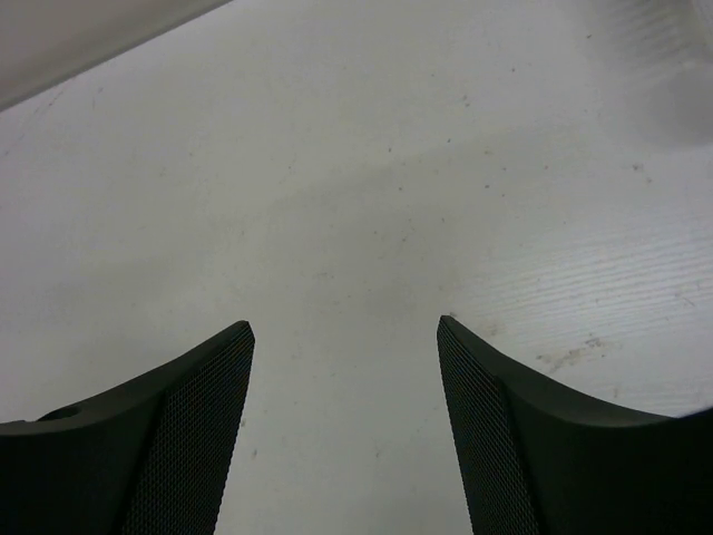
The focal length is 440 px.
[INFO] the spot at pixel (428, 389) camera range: 33 cm
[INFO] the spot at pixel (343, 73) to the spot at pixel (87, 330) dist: 39 cm
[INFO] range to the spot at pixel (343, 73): 43 cm
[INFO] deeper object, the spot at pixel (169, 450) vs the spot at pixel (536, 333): the spot at pixel (536, 333)
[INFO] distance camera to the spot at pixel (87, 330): 48 cm
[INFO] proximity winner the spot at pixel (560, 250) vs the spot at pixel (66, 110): the spot at pixel (560, 250)
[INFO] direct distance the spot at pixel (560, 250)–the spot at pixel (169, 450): 30 cm
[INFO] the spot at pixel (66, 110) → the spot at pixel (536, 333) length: 66 cm
